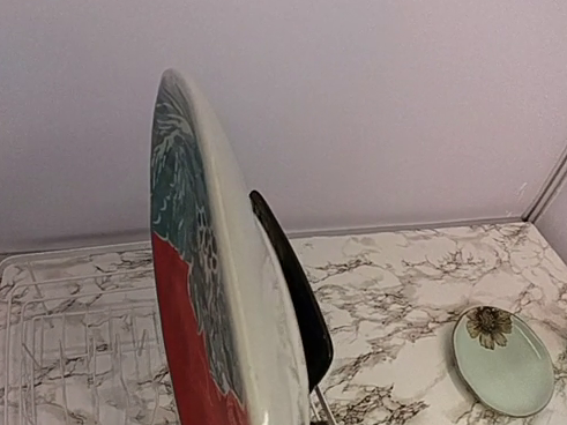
Question: If you stretched a string from pixel (356, 185) straight to pixel (460, 135), how long would it be, in millimetres? Reply in plain English.
Answer: Best guess: 208 millimeters.

Question: If you stretched a string from pixel (114, 341) straight to pixel (101, 83), how long would it be, in millimetres? Reply in plain English.
Answer: Best guess: 309 millimeters.

Question: If you stretched a string from pixel (371, 56) straight to pixel (51, 107), how long would it be, in millimetres? Reply in plain English.
Answer: Best guess: 407 millimeters.

Question: What distance separates pixel (371, 56) from the camera, in millimetres? Reply in plain English.
Answer: Around 479 millimeters.

Question: Is it pixel (101, 83) or pixel (356, 185) that's closer to the camera? Reply in plain English.
Answer: Going with pixel (101, 83).

